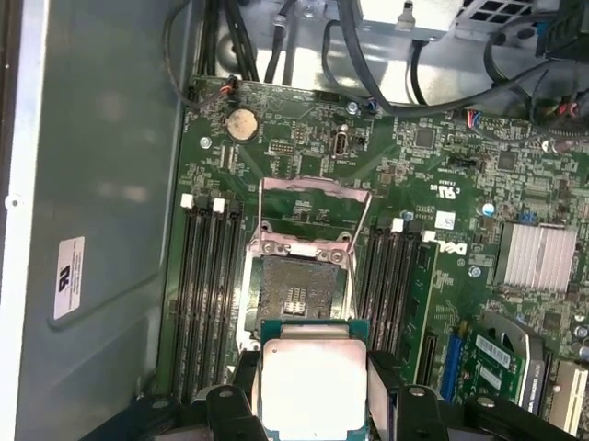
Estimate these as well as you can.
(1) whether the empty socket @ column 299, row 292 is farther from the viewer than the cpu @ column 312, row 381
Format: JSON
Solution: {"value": true}
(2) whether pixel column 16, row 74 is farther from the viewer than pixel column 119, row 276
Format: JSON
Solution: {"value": false}
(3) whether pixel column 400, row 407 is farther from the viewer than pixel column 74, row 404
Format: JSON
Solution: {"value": false}
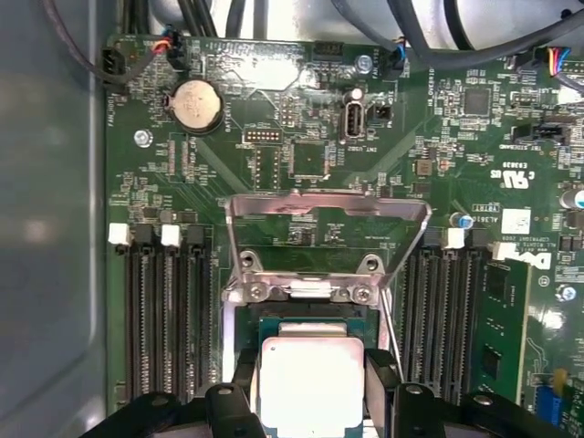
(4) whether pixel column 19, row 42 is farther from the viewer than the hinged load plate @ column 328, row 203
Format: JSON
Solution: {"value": false}
